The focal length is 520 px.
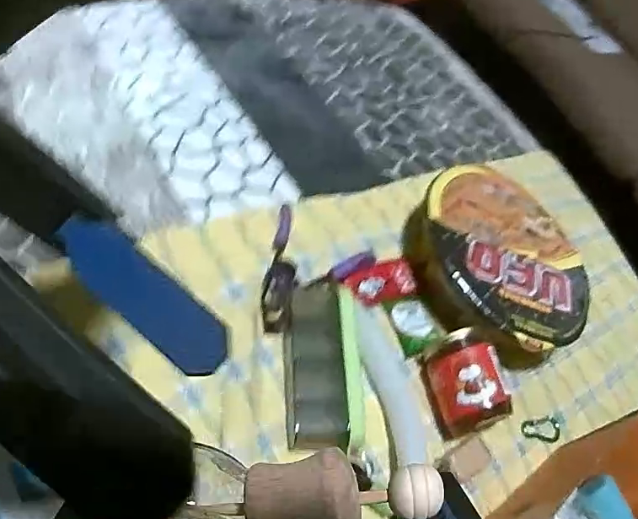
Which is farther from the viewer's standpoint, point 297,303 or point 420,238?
point 420,238

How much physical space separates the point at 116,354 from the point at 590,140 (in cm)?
99.1

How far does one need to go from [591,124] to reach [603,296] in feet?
1.996

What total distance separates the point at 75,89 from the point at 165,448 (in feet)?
1.384

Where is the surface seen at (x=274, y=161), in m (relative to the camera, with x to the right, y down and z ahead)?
(-0.035, -0.080, 0.420)

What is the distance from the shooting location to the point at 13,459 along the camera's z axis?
0.591 feet

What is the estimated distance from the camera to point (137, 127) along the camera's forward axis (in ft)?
1.286

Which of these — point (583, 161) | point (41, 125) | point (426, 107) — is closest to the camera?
point (41, 125)

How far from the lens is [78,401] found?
0.056 m

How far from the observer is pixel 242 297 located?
1.096ft

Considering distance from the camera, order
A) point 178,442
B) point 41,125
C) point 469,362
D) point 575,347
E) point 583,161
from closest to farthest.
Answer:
point 178,442
point 469,362
point 41,125
point 575,347
point 583,161

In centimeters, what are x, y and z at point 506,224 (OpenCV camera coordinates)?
(15.2, -3.2, 40.5)

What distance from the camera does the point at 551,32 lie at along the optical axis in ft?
3.225

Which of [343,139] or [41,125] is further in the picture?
[343,139]

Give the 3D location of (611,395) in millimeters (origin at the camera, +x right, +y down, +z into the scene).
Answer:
(272, 112, 414)

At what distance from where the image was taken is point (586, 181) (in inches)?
38.62

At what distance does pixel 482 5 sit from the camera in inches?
41.59

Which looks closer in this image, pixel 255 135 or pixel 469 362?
pixel 469 362

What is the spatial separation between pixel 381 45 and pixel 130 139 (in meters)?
0.357

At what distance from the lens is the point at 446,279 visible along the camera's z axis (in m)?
0.356

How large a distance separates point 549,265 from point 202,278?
0.271 metres

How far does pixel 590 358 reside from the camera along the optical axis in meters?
0.429

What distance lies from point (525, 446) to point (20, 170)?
364 mm
